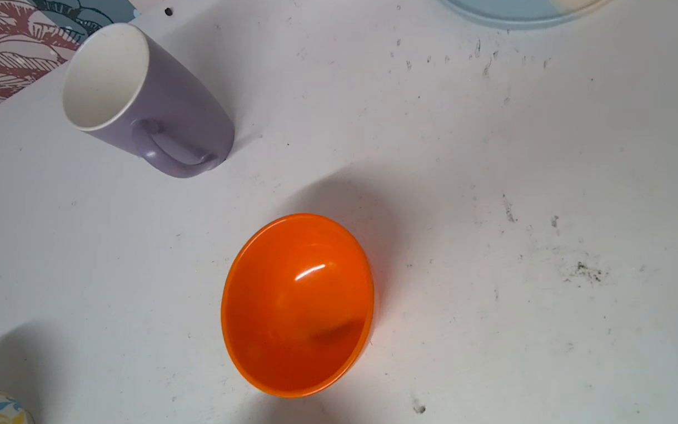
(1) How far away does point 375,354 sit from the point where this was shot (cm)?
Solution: Its depth is about 27.4 cm.
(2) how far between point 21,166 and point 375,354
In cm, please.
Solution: My estimate is 47.8 cm.
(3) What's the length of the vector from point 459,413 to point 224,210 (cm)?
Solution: Just about 26.2 cm.
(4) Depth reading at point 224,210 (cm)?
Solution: Close to 37.0 cm.
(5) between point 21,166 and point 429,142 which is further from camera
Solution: It's point 21,166.
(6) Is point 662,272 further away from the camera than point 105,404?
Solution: No.
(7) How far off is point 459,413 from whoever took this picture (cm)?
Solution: Maybe 23.8 cm.
